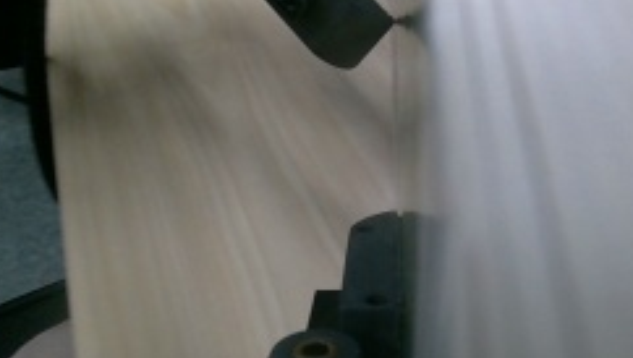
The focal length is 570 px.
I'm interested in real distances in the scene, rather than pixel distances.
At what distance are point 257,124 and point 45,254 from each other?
3.838ft

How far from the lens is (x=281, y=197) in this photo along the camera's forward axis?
0.203 metres

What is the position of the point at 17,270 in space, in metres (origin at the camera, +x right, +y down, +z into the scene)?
(-0.613, 0.193, 1.247)

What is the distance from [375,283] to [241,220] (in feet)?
0.390

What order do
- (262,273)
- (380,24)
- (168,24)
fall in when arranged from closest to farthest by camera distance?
(380,24), (262,273), (168,24)

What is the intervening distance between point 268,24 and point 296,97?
0.062m

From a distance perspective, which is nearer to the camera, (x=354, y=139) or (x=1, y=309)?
(x=354, y=139)

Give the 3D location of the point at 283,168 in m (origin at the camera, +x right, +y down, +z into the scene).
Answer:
(-0.011, -0.004, 0.214)

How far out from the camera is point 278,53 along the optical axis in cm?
26.8

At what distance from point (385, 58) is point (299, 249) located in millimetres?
102

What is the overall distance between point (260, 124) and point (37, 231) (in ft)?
4.041

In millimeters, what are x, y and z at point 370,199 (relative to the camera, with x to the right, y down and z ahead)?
(19, 7, 194)

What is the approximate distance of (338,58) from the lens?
166 mm

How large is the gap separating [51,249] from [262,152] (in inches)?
46.55

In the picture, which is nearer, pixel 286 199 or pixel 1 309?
pixel 286 199

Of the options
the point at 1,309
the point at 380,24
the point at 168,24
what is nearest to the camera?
the point at 380,24

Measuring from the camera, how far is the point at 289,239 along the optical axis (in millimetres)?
189

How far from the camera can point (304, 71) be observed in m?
0.253

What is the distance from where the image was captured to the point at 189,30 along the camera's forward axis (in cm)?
29.9

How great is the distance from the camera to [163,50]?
11.41 inches

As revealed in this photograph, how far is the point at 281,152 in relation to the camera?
22.0cm

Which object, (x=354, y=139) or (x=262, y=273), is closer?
(x=262, y=273)

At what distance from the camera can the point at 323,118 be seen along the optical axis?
229 mm
